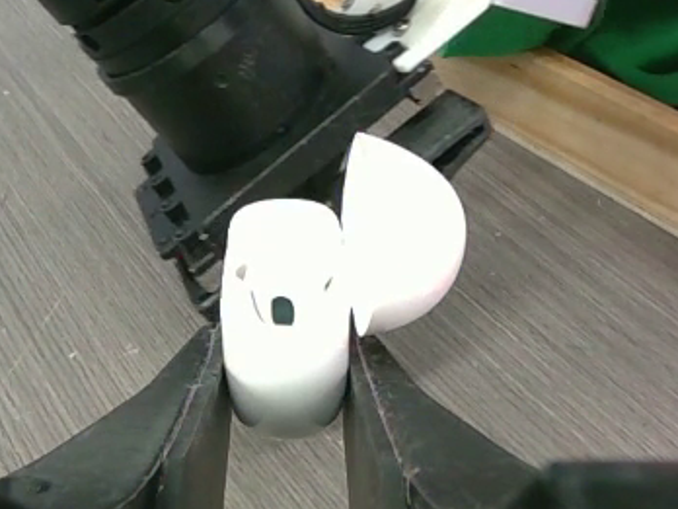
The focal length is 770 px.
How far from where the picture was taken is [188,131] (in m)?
0.21

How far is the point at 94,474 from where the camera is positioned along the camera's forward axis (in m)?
0.08

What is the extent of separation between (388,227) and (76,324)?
0.23m

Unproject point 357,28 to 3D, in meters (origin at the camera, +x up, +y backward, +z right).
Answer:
(0.067, -0.227, 0.005)

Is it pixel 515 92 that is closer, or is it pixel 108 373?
pixel 108 373

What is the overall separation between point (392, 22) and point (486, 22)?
16.1 cm

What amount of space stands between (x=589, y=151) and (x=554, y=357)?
0.13m

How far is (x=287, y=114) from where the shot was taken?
0.21 metres

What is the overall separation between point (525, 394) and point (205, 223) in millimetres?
159

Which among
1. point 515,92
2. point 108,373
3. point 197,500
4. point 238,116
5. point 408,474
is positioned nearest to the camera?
point 408,474

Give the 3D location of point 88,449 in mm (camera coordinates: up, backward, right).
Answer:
(-22, -86, -29)

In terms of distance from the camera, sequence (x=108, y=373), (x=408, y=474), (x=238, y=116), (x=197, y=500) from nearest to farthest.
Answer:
1. (x=408, y=474)
2. (x=197, y=500)
3. (x=238, y=116)
4. (x=108, y=373)

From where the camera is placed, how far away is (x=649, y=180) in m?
0.38

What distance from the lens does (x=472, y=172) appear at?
405mm

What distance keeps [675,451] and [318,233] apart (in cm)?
22.3

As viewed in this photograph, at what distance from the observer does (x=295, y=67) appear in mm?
208

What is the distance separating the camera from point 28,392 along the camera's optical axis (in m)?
0.29

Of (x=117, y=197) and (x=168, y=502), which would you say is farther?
(x=117, y=197)

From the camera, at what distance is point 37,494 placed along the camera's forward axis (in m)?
0.07

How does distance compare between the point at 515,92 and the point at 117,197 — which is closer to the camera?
the point at 117,197

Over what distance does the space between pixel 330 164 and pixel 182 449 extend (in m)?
0.14

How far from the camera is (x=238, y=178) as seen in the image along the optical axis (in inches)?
8.34

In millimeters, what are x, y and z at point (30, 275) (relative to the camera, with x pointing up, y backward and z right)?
(-9, -328, -136)
